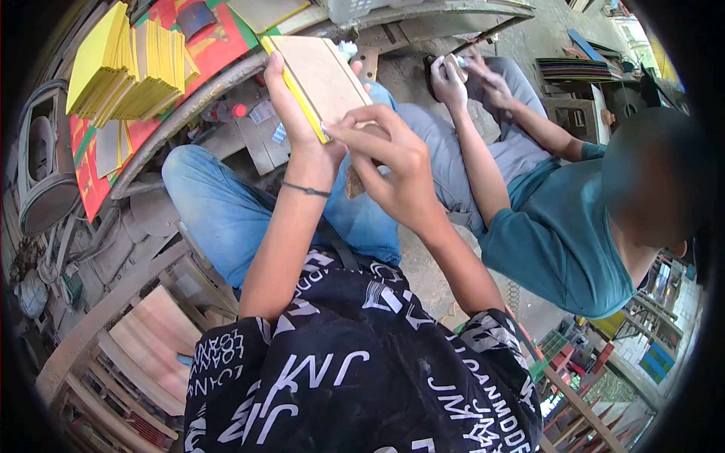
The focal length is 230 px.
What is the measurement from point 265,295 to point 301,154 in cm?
16.6

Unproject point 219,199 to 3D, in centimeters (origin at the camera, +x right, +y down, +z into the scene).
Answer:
(-25.9, -6.2, 37.9)

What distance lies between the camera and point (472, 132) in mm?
390

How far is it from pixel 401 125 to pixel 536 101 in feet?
2.03

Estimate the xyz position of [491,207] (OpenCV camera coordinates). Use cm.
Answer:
(26.2, -5.0, 40.0)

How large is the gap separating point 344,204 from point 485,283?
268 millimetres

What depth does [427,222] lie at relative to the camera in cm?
21.9

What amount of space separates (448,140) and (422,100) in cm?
66.4

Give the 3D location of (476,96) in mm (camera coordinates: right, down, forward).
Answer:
(437, -502, 666)

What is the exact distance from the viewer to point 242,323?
24.0 centimetres

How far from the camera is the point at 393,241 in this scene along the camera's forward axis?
0.44 meters

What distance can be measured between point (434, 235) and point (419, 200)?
5.2 cm

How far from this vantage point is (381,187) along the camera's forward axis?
200 millimetres

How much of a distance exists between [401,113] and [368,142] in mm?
348

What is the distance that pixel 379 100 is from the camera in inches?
13.60

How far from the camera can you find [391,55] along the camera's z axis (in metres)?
0.82

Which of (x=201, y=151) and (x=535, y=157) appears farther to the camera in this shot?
(x=535, y=157)

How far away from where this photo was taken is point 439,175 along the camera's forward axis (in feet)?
1.55

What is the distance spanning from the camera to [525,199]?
44.1 centimetres
